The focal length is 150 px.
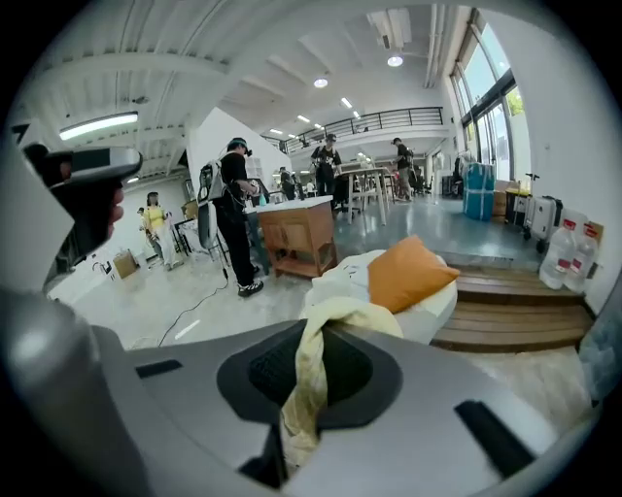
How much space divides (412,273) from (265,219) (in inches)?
47.53

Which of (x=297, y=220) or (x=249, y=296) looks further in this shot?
(x=249, y=296)

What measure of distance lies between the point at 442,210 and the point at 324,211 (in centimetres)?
269.2

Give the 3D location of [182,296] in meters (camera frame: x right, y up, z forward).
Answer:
(-1.699, -0.601, 1.459)

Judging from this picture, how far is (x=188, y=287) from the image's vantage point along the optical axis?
5.377ft

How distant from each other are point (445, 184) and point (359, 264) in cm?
582.6

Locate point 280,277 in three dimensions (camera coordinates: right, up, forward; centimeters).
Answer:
(-38.9, -31.0, 161.8)

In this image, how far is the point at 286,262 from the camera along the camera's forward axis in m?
1.668

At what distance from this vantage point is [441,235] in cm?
130.0

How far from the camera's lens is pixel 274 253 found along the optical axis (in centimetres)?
150.8

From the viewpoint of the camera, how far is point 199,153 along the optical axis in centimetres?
219.9

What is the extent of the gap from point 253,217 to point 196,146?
251.4cm

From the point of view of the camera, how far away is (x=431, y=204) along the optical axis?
9.493 ft

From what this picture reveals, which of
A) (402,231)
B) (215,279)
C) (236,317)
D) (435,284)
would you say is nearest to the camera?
(435,284)

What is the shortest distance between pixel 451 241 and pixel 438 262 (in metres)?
1.083

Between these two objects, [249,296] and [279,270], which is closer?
[249,296]

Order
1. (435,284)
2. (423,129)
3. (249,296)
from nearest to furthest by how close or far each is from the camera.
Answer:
(435,284) < (249,296) < (423,129)

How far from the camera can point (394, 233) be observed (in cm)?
154.8

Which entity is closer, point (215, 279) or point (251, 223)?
point (251, 223)

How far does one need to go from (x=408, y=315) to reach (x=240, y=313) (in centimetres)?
125.9

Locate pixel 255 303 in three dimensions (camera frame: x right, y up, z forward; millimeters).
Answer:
(-553, -498, 1263)

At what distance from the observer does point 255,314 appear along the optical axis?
1.137m

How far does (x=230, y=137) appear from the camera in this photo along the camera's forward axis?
9.634 feet
